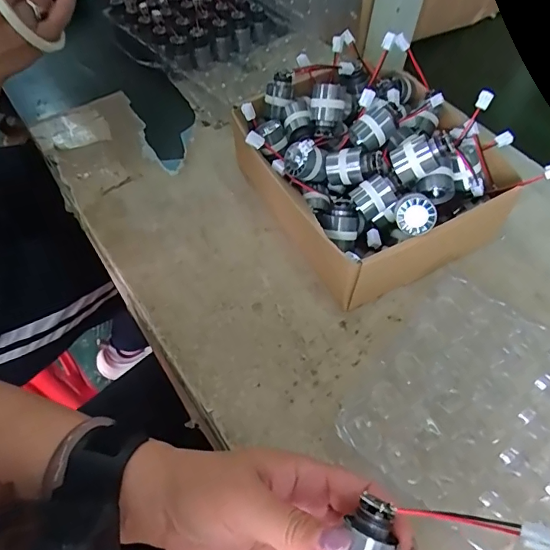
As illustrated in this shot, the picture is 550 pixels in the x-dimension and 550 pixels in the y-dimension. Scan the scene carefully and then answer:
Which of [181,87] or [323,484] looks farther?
[181,87]

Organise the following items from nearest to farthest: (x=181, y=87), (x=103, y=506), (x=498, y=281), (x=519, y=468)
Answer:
(x=103, y=506) < (x=519, y=468) < (x=498, y=281) < (x=181, y=87)

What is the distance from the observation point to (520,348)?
0.364 meters

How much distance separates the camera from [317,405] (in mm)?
347

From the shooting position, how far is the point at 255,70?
576mm

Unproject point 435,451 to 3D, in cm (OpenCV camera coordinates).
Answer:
(11.5, 12.6, 32.9)

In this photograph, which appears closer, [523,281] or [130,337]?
[523,281]

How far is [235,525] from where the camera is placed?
0.226 m

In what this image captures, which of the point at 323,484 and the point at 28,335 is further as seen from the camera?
the point at 28,335

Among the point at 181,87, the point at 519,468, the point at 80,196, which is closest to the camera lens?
the point at 519,468

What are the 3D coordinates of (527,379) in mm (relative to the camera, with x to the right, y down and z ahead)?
(195, 81, 356)

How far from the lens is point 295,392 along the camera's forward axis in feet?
1.157

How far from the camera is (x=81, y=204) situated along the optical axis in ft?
1.476

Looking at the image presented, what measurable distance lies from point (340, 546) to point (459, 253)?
289 mm

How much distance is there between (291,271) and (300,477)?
0.203 meters

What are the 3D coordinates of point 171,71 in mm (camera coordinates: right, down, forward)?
(-126, -248, 562)

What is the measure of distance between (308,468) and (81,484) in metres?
0.126

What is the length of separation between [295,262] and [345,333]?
8.1 centimetres

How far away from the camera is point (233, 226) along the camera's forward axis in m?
0.442

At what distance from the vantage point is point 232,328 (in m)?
0.380

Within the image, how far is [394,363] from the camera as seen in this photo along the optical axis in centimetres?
36.5

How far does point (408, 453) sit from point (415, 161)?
0.216 metres

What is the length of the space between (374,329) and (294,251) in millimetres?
102
